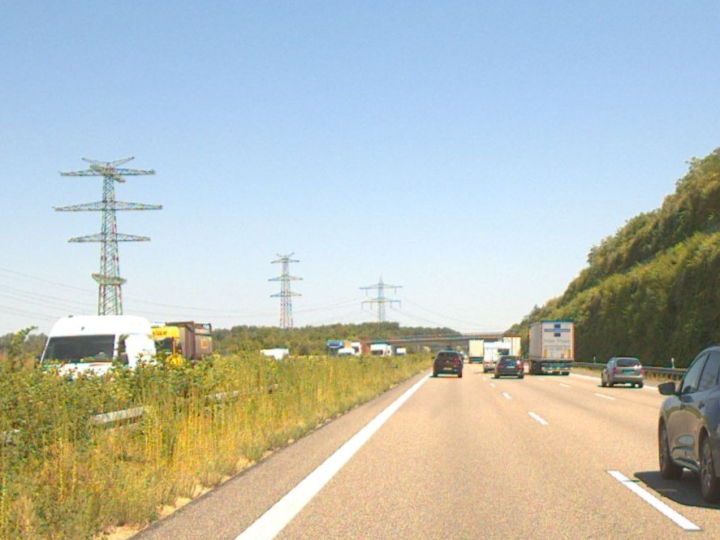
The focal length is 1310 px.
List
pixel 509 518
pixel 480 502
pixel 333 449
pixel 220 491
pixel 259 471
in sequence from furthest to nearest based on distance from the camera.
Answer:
1. pixel 333 449
2. pixel 259 471
3. pixel 220 491
4. pixel 480 502
5. pixel 509 518

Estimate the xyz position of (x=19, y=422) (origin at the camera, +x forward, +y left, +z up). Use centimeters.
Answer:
(1275, 322, -139)

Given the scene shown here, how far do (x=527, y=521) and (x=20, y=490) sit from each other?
4.51m

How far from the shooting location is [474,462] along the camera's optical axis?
61.5 ft

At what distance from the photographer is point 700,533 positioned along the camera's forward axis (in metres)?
11.1

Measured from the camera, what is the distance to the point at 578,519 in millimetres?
12252

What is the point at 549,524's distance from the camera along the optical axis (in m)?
11.8

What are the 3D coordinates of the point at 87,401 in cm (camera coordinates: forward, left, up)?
(1407, 286, -133)

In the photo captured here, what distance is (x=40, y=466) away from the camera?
11904 mm

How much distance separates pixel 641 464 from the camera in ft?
60.0

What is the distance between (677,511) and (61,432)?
5.92 m

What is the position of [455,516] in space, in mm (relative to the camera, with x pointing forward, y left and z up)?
(12344, -911, -2228)

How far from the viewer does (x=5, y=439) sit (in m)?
11.9

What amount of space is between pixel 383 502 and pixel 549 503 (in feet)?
5.68

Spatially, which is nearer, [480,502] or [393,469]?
[480,502]

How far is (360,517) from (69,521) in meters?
2.99

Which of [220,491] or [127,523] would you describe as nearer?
[127,523]

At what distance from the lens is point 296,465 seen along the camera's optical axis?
17922 mm

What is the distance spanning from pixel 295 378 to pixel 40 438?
20095 millimetres

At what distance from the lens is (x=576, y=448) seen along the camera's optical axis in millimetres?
21450

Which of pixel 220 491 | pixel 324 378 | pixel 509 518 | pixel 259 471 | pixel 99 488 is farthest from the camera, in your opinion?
pixel 324 378

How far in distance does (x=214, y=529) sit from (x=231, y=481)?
4321 mm

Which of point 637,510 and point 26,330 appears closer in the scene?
point 637,510
